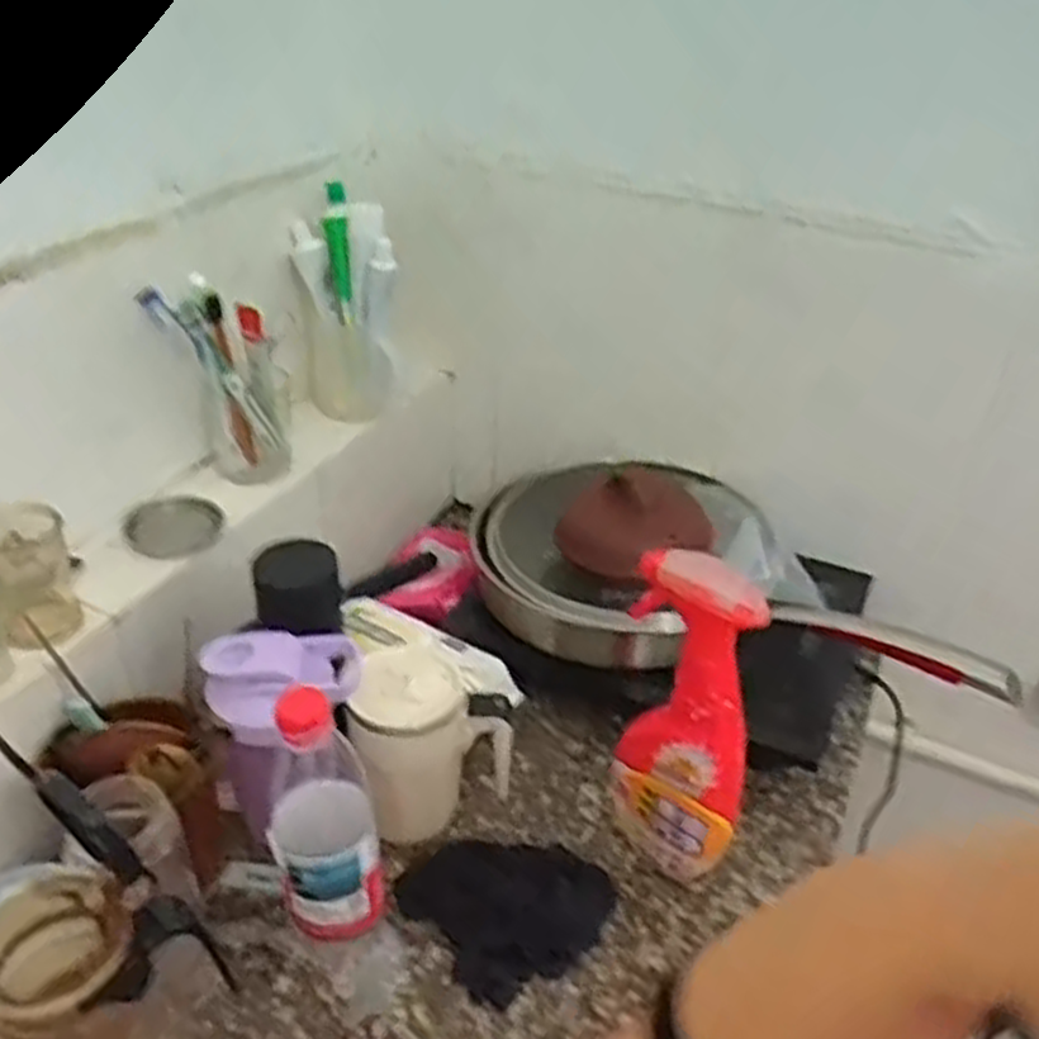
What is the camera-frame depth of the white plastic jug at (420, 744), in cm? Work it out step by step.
Opposite edges: (411, 644), (411, 845)
Actual size across the view ≈ 15.8 cm
Size in pixels = 845 − 644 = 201 px
Focal length ≈ 990 px
Depth = focal length × actual size / size in pixels = 990 × 15.8 / 201 = 77.8 cm
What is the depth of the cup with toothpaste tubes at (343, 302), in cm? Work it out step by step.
Opposite edges: (331, 180), (367, 419)
Actual size across the view ≈ 23.5 cm
Size in pixels = √((367 − 331)² + (419 − 180)²) = 242 px
Depth = focal length × actual size / size in pixels = 990 × 23.5 / 242 = 96.1 cm
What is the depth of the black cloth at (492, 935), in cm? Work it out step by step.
Opposite edges: (457, 982), (599, 866)
Actual size across the view ≈ 13.7 cm
Size in pixels = √((599 − 457)² + (982 − 866)²) = 183 px
Depth = focal length × actual size / size in pixels = 990 × 13.7 / 183 = 74.1 cm
